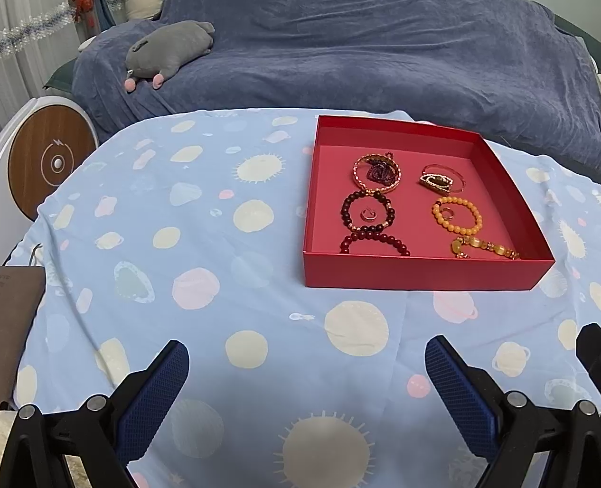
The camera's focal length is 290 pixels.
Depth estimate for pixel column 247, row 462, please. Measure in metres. 0.161 meters
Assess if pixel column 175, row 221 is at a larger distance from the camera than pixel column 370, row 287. yes
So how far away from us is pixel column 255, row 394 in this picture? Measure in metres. 0.196 meters
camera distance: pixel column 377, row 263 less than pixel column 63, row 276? yes
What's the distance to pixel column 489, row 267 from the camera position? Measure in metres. 0.210 meters
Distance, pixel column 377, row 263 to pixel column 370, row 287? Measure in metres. 0.036 meters
